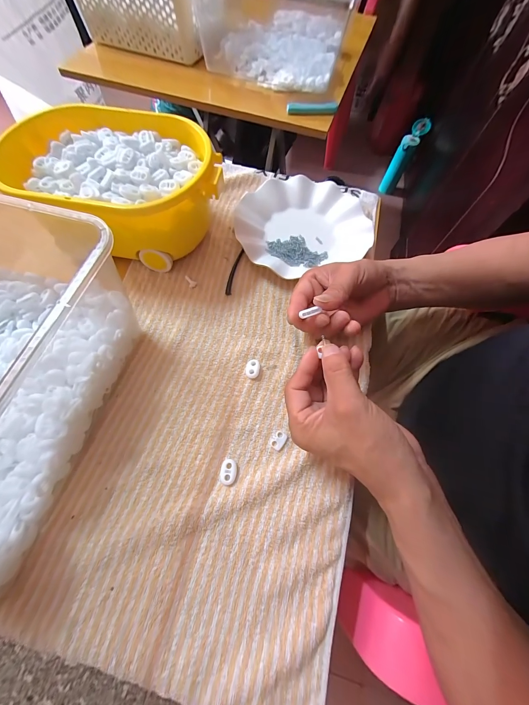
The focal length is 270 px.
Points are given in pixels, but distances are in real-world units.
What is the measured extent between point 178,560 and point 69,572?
0.09 metres

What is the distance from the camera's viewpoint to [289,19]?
659 millimetres

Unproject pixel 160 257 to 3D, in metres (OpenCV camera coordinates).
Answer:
(-0.130, -0.119, 0.319)

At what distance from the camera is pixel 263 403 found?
0.29m

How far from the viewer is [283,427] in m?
0.28

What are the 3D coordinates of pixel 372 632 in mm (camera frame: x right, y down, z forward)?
(96, 251, 253)

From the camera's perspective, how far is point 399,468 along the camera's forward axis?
0.625ft

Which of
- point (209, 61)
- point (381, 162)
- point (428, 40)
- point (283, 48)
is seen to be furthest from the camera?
point (381, 162)

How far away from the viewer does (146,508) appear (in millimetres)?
246

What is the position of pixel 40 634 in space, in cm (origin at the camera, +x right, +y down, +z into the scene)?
(-17.8, 22.2, 21.1)

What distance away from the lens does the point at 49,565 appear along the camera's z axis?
0.23m

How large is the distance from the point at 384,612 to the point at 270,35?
1.06 m

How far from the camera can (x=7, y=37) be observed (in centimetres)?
69.1

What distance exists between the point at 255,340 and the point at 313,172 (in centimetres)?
134.2

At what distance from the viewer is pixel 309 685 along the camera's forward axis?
0.21m

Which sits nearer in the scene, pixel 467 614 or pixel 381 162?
pixel 467 614

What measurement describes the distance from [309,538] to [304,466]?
2.32 inches

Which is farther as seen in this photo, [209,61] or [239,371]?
[209,61]

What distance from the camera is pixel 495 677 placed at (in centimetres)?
17.7

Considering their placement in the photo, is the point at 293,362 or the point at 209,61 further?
the point at 209,61

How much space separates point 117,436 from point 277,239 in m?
0.31

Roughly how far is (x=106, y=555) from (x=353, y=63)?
100.3cm

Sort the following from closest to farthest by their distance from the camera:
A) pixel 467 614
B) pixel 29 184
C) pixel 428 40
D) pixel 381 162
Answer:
pixel 467 614
pixel 29 184
pixel 428 40
pixel 381 162
